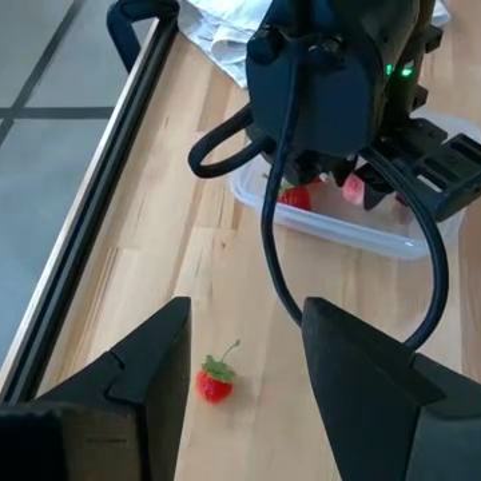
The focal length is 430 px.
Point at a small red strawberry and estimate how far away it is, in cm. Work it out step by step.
Location: (214, 381)
Edges: (201, 369), (234, 373)
Apparent size = sqrt((234 - 201)^2 + (373 - 369)^2) = 33 px
Physical size: about 2.5 cm
Depth = focal length * physical size / apparent size = 430 * 2.5 / 33 = 32.6 cm
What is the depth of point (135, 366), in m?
0.069
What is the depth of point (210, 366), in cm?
32.9
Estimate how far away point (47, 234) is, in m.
1.608
